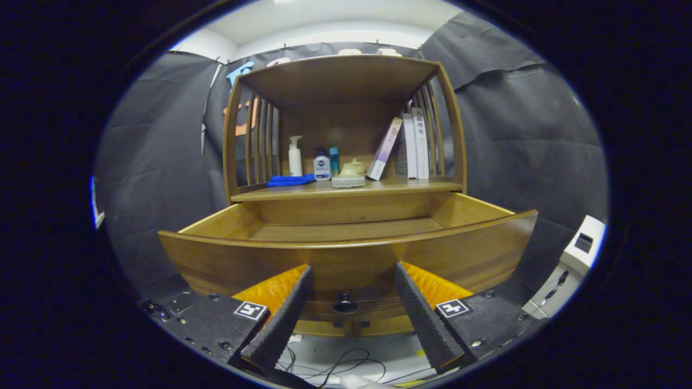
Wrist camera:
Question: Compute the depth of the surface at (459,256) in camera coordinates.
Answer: Depth: 153 mm.

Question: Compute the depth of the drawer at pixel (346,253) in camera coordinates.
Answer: Depth: 143 mm.

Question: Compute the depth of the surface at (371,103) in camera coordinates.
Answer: Depth: 629 mm.

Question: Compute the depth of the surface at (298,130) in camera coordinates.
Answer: Depth: 646 mm.

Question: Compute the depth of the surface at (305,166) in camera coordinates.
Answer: Depth: 680 mm.

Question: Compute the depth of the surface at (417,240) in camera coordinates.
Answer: Depth: 144 mm.

